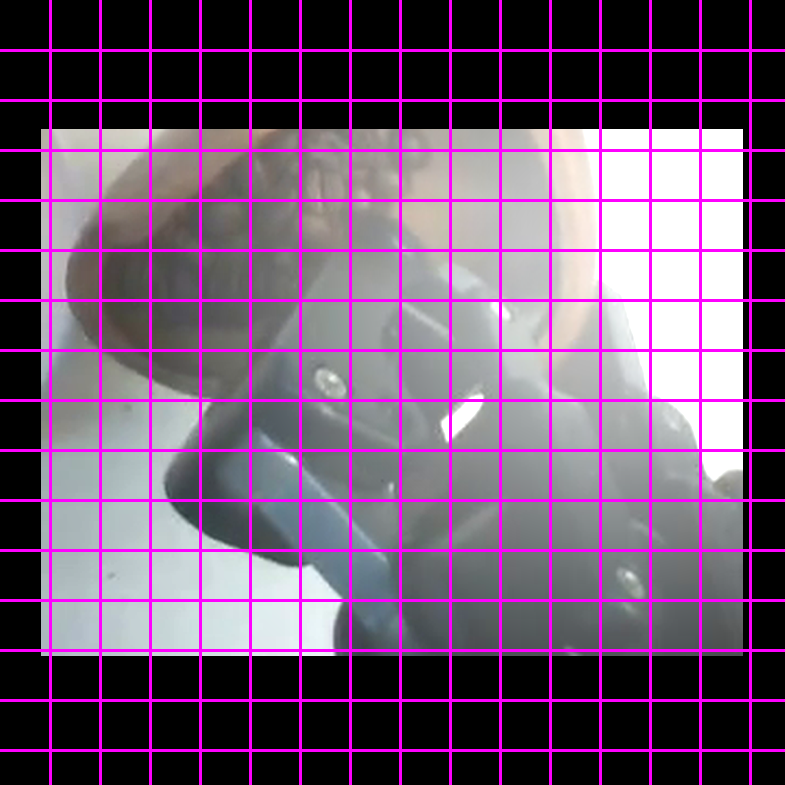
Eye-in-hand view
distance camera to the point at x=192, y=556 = 40 cm
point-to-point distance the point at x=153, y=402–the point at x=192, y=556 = 5 cm
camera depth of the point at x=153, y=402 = 38 cm
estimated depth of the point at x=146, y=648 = 41 cm
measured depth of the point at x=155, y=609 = 40 cm
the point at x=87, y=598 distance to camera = 39 cm
